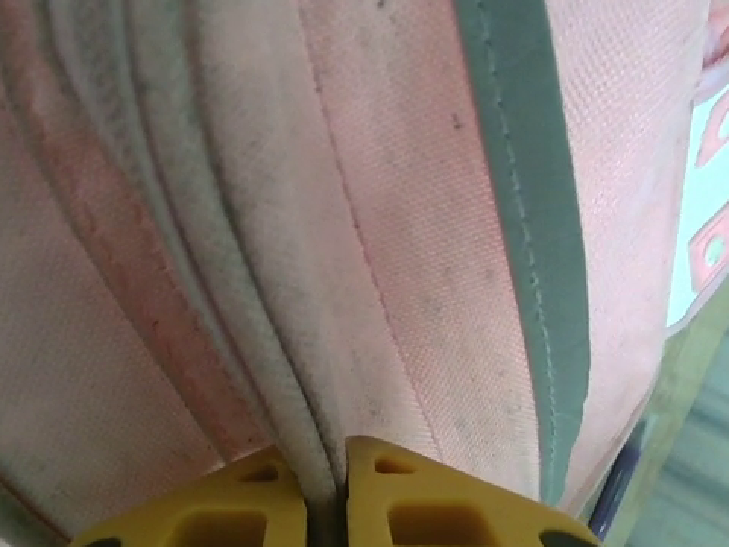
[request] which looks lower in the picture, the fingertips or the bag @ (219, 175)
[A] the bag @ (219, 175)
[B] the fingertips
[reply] B
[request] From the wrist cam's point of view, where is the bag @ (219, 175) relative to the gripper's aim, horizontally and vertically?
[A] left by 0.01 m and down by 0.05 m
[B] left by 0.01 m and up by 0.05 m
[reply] B
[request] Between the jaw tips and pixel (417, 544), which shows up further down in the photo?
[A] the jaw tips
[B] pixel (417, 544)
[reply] B
